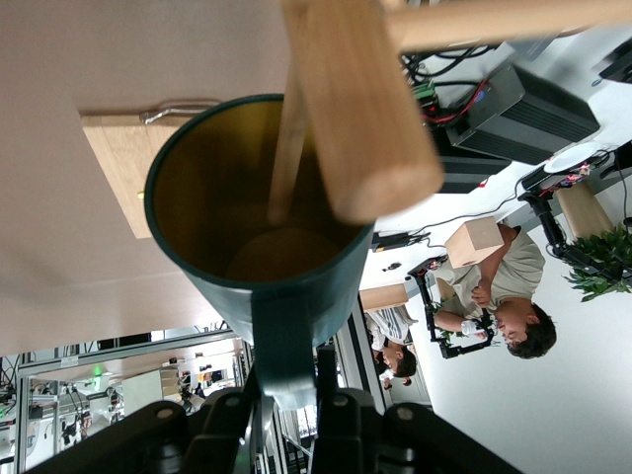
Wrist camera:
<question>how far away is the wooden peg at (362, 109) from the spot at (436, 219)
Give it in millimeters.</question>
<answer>1043</answer>
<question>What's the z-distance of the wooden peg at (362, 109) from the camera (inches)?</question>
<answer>3.1</answer>
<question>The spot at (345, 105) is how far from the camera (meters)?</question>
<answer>0.080</answer>
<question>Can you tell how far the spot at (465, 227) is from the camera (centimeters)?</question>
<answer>114.7</answer>
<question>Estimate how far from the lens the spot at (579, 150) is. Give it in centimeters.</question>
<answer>76.0</answer>
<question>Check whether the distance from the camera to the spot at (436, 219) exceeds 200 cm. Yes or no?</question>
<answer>No</answer>
